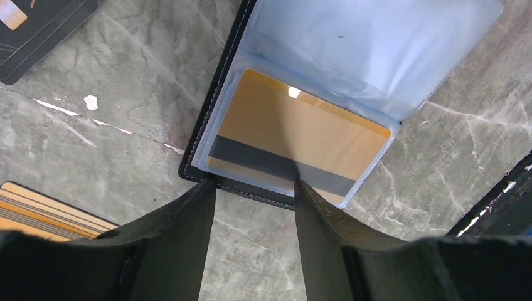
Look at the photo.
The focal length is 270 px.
- If we cropped this photo down to only its left half, would the part of the card holder @ x=364, y=56 still be in it?
- No.
- Does the left half of the photo contain less or more of the card holder @ x=364, y=56 than the right half?
- Less.
